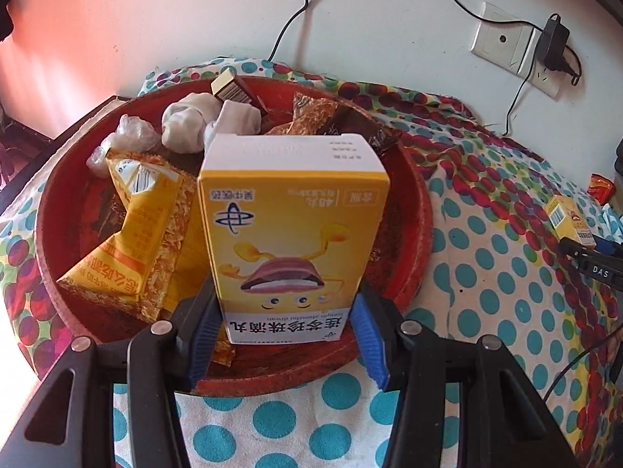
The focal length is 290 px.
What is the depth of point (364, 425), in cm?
12.1
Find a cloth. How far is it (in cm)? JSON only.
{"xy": [239, 119], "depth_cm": 23.3}
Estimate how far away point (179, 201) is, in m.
0.156
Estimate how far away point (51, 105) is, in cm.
84.0
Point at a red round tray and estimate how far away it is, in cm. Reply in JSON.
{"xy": [72, 200], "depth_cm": 20.3}
